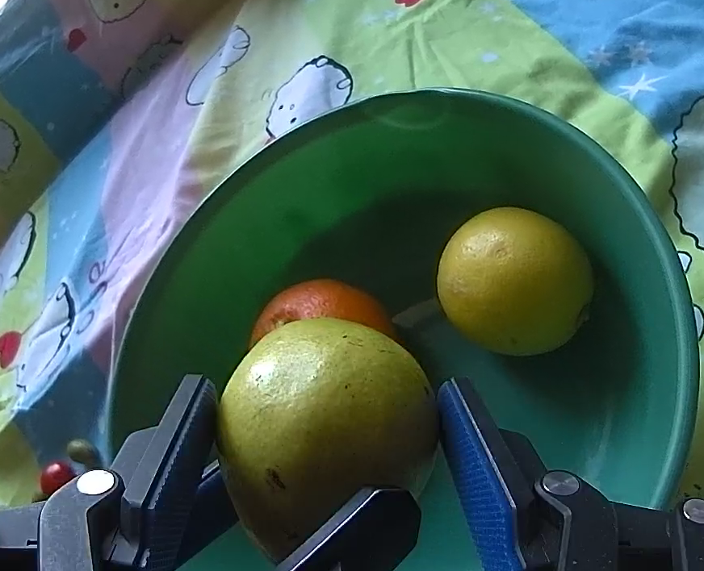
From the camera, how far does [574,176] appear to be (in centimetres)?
14.0

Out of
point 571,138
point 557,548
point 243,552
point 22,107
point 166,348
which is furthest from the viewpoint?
point 22,107

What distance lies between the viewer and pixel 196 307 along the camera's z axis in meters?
0.217

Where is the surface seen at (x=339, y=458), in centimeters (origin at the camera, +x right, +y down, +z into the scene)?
(-0.2, 3.5, 9.8)

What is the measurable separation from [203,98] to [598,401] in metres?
0.368

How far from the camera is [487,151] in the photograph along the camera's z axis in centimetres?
17.4

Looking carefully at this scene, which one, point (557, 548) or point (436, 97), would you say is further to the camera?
point (436, 97)

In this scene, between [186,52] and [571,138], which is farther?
[186,52]

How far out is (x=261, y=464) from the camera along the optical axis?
10.0cm

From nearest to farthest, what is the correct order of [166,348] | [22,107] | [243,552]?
[243,552]
[166,348]
[22,107]

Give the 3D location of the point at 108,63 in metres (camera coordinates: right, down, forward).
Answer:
(-0.279, -0.254, 0.483)

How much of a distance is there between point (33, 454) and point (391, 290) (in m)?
0.324

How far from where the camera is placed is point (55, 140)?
53.1cm

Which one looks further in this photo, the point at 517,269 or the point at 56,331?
the point at 56,331

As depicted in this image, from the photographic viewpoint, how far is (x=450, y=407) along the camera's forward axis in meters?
0.109

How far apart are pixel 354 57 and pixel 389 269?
0.166 m

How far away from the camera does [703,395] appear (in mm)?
143

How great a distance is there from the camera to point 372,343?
0.372ft

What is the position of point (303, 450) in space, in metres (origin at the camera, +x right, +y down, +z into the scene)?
(-0.010, 0.034, 0.098)

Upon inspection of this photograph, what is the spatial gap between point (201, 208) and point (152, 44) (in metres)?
0.397

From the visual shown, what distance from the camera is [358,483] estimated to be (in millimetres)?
98

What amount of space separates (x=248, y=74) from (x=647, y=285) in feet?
1.094
